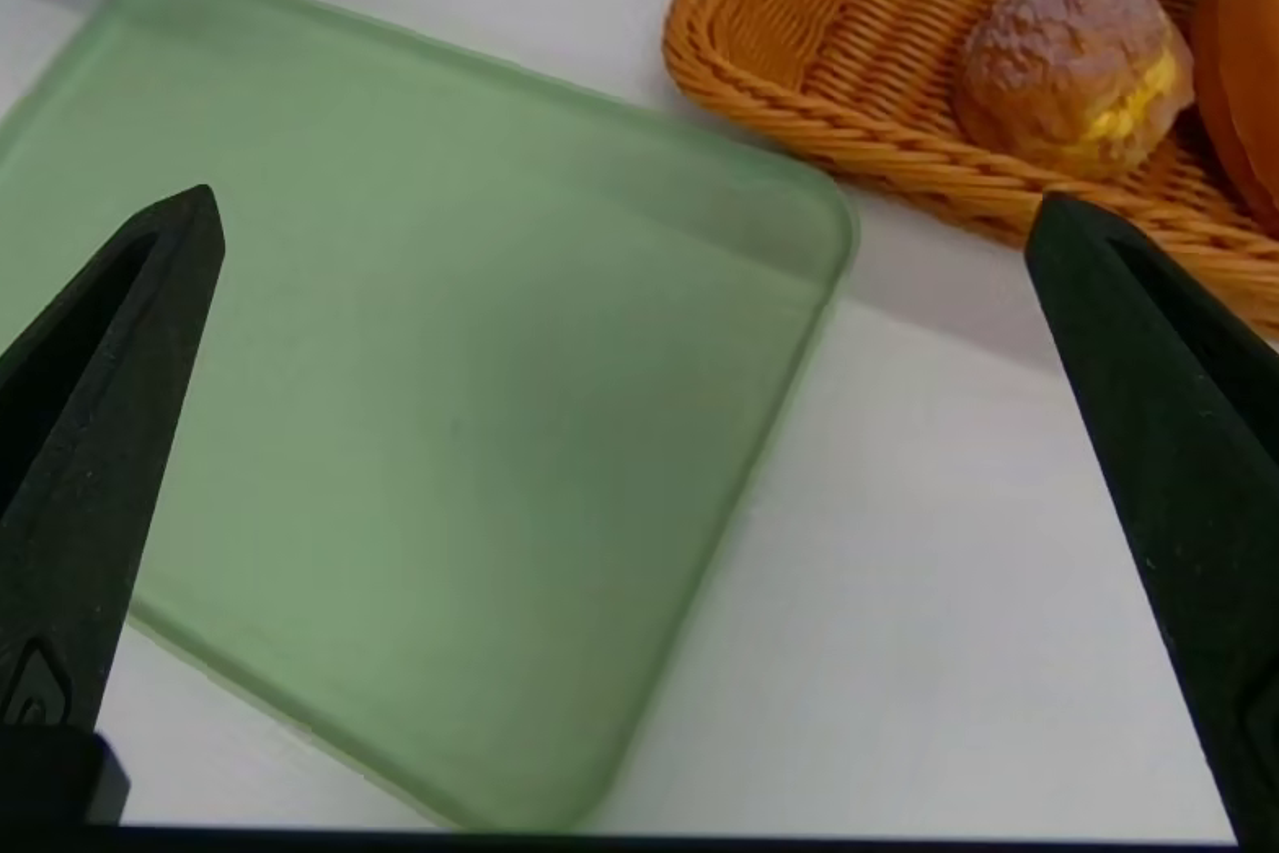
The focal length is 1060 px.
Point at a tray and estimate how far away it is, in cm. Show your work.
Location: (531, 271)
Edge pixels: (178, 650), (457, 50)
Size in pixels = √((457 − 178)² + (650 − 50)²) = 662 px
Physical size ≈ 27.3 cm
Depth = focal length × physical size / size in pixels = 1060 × 27.3 / 662 = 43.7 cm
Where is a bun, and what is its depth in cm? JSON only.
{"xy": [1075, 75], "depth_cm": 35.4}
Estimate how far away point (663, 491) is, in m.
0.377
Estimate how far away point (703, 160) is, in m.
0.436
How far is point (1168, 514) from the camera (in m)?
0.089
